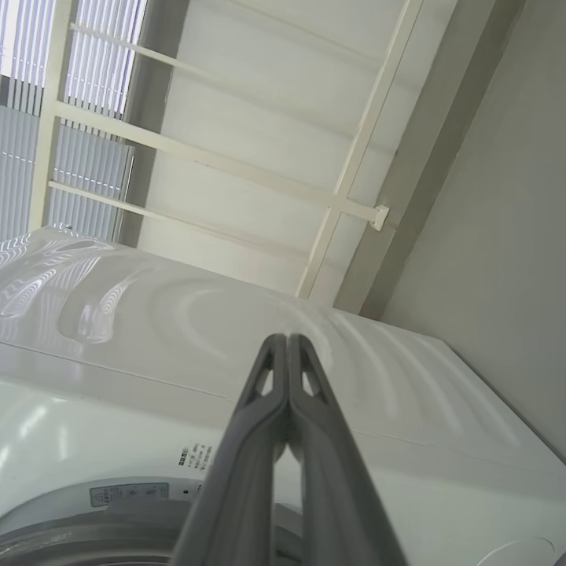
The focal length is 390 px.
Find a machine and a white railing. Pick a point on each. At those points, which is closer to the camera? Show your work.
Machine: at (44, 364), depth ≈ 33.9 cm
White railing: at (334, 201), depth ≈ 105.4 cm
Depths: 33.9 < 105.4
Closer to the camera: machine
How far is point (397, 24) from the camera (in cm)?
92.1
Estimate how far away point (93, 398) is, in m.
0.320
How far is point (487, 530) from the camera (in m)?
0.382
